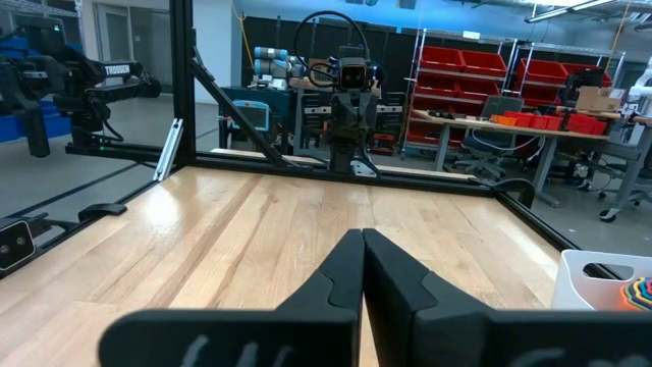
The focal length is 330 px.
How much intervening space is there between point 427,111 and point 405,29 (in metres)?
1.162

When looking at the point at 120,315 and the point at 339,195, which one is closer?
the point at 120,315

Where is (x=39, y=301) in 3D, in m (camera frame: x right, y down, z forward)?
(-0.278, 0.110, 0.317)

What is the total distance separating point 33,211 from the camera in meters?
2.223

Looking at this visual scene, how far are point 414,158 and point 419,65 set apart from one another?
104.8 cm

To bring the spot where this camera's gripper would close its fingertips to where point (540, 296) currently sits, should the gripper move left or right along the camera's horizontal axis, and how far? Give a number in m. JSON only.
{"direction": "right", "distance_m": 0.257}

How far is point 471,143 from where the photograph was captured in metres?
3.472

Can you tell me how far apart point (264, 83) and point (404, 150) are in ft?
6.143

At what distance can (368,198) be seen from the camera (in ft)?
2.202

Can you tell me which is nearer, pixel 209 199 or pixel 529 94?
pixel 209 199

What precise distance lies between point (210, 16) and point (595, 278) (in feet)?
16.747

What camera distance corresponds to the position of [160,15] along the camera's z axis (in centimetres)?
467.8

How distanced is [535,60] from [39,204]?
4.726 meters

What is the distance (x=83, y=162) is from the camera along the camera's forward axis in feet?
10.520

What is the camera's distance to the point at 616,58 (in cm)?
368.8

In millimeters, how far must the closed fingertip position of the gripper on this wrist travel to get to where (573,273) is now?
360

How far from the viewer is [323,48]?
3.522m

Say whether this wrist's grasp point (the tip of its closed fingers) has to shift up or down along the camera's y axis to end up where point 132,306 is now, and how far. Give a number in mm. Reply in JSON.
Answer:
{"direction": "down", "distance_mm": 99}

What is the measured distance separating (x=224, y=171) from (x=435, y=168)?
9.989 feet

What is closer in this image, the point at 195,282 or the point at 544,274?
the point at 195,282

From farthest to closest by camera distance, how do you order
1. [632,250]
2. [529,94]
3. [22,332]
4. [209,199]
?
1. [529,94]
2. [632,250]
3. [209,199]
4. [22,332]

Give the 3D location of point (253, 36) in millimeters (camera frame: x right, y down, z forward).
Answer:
(-771, -1595, 3487)

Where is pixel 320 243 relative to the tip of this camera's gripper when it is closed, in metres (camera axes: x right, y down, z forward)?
(-0.019, 0.063, 0.373)

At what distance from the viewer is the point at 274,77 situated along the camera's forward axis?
2.809 meters

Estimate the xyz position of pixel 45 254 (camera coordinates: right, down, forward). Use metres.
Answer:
(-0.332, 0.079, 0.388)

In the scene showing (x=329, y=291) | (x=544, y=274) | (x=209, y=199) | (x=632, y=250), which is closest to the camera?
(x=329, y=291)

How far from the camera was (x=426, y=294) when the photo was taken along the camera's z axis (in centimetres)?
6.4
